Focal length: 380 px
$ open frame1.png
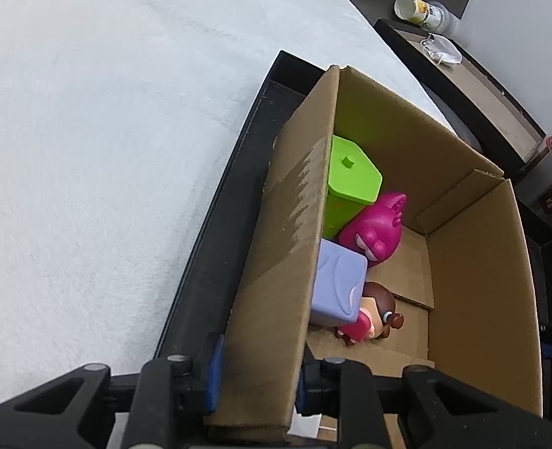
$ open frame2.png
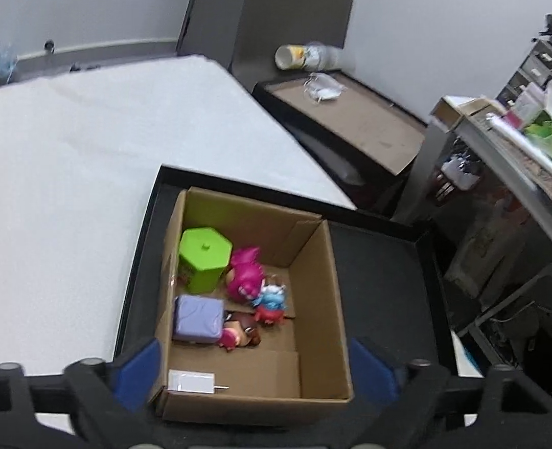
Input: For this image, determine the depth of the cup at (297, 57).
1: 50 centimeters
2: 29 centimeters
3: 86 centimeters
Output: 3
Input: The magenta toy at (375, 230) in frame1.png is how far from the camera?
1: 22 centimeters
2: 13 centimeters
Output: 1
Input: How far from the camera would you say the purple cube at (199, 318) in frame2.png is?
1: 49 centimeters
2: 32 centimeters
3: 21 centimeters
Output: 2
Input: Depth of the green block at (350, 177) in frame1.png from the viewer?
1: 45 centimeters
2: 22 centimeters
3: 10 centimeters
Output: 2
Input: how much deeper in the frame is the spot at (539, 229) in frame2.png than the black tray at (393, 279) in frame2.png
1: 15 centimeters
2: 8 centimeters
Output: 1
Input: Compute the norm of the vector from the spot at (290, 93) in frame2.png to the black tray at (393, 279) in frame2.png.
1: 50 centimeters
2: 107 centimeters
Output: 1
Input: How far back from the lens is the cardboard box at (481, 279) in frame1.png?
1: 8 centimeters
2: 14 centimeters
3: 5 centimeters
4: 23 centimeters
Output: 4
